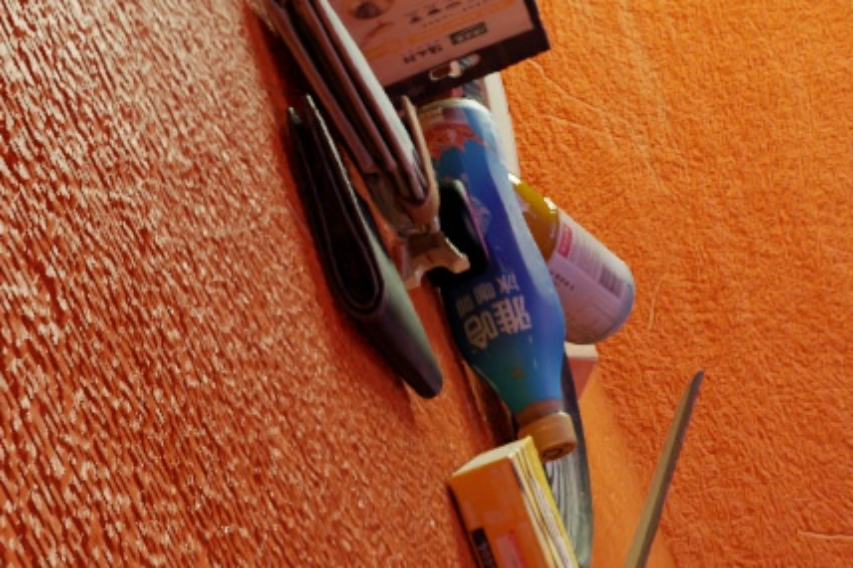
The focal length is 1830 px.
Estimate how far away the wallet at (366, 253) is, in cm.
73.9
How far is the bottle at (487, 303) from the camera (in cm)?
104.7
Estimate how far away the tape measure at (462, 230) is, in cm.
99.7
